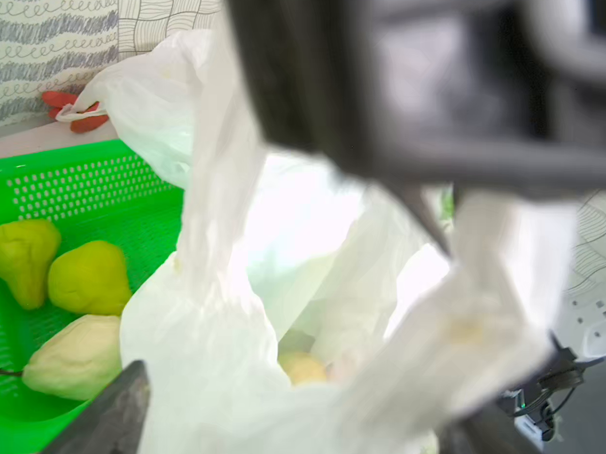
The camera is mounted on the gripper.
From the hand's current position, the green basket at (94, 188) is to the left.
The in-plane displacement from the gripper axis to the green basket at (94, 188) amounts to 10in to the left and 4in down.
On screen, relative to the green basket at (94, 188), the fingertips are lower.
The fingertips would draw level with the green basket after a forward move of 12in.
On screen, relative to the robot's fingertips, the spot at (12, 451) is lower.
